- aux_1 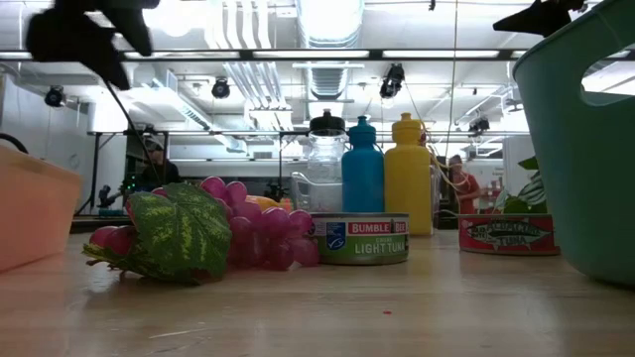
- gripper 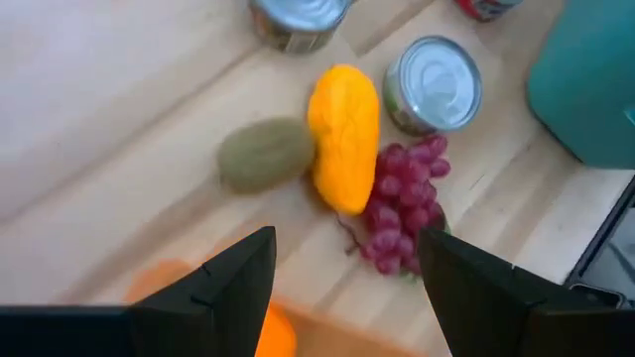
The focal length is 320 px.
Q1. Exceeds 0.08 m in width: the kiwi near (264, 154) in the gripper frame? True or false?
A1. False.

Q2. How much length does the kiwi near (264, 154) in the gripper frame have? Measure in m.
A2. 0.067

